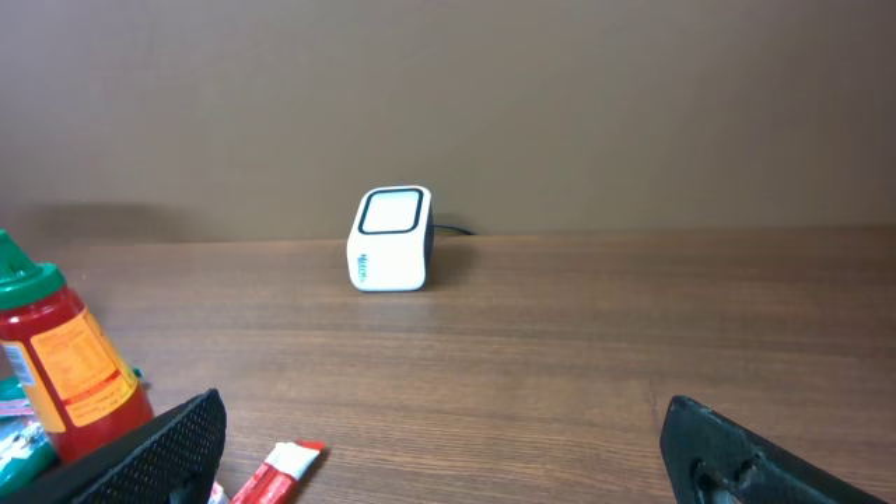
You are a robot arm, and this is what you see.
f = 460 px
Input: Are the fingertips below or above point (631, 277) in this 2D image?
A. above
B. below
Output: B
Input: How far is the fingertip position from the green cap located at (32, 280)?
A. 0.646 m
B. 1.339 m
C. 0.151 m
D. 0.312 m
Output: D
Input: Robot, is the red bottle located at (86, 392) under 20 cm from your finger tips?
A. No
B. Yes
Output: A
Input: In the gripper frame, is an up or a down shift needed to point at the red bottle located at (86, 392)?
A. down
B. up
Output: A
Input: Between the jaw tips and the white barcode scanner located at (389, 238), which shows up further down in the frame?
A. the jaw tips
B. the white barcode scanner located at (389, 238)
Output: A
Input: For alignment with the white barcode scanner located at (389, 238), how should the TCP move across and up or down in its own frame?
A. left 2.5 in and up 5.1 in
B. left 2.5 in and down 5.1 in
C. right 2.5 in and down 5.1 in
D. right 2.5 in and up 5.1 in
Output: B
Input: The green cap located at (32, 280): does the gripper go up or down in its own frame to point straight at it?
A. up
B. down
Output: B
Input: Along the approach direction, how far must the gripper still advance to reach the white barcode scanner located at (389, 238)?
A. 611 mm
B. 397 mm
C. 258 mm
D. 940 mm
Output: B
